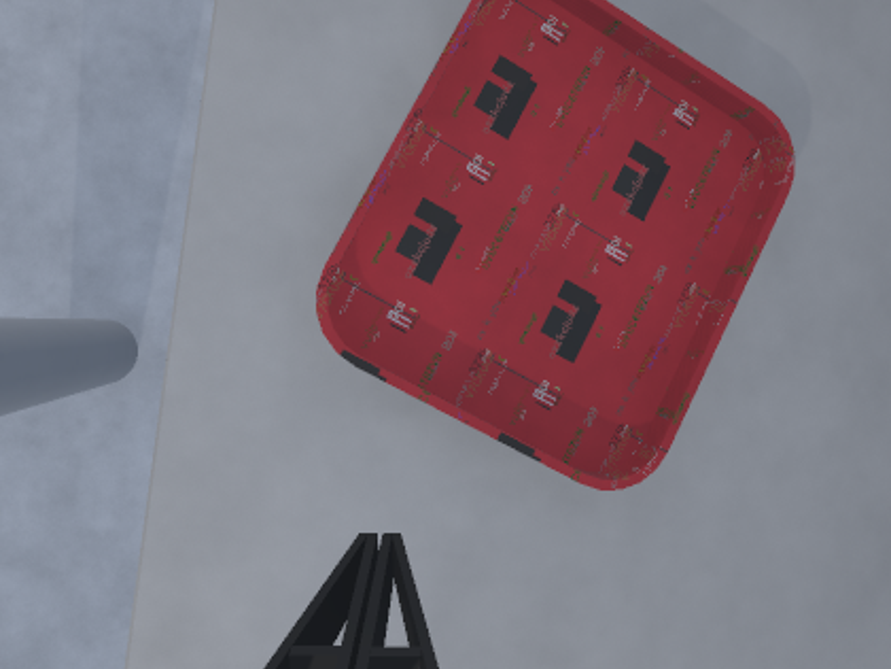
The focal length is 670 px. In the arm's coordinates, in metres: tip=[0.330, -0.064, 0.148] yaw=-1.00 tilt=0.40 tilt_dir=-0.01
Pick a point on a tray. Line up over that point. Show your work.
Tray: at (558, 230)
Going straight down, the gripper lands at: (339, 406)
Gap right in the image ≈ 0.122 m
Gap up in the image ≈ 0.096 m
Image right, in the arm's axes = (cos(yaw), sin(yaw)) = (cos(-1.00), sin(-1.00)) = (0.540, -0.841)
Image up, in the arm's axes = (-sin(yaw), cos(yaw)) = (0.841, 0.540)
Move = gap right · image right + gap up · image up = 0.122 · (0.540, -0.841) + 0.096 · (0.841, 0.540) = (0.147, -0.051) m
Target = tip + move = (0.330, -0.064) + (0.147, -0.051) = (0.477, -0.115) m
Distance to move = √(0.147² + (-0.051)²) = 0.156 m
Lined up already (within 0.02 m)? 0.156 ≥ 0.02, so no
